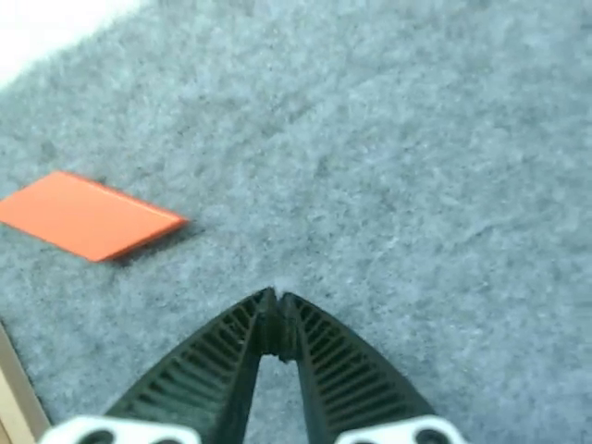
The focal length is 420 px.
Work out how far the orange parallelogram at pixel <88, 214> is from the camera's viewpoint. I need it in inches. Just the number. 5.7
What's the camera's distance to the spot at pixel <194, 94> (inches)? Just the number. 5.8
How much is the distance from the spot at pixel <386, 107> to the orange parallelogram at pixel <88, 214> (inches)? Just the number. 4.2
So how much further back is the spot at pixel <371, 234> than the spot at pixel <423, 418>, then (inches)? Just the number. 2.4
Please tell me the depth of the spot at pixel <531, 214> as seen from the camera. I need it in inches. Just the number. 5.3
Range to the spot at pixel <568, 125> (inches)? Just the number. 5.2
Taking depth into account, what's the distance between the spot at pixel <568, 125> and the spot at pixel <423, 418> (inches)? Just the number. 4.1
